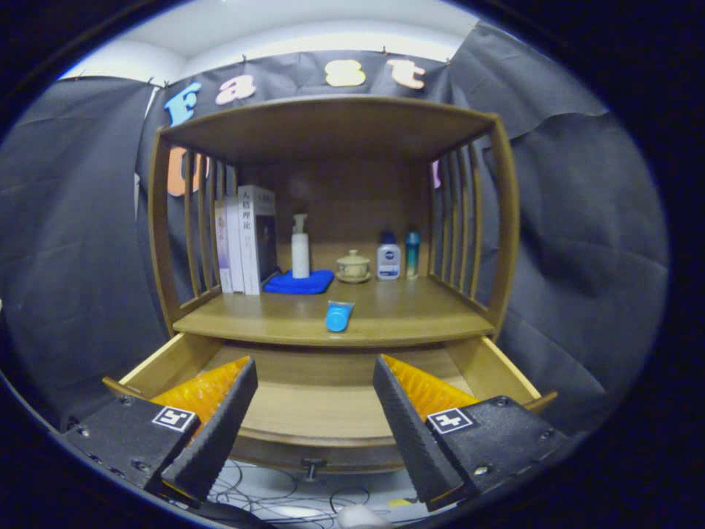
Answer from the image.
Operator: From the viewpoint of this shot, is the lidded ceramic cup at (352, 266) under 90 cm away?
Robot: Yes
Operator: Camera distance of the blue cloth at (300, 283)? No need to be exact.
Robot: 52 cm
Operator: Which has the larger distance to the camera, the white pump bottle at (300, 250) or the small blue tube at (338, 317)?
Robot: The white pump bottle
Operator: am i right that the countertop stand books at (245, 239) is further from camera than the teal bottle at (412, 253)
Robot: No
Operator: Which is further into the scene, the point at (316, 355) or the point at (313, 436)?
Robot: The point at (316, 355)
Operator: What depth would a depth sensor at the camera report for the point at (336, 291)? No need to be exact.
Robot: 53 cm
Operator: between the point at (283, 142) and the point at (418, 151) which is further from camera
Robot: The point at (418, 151)
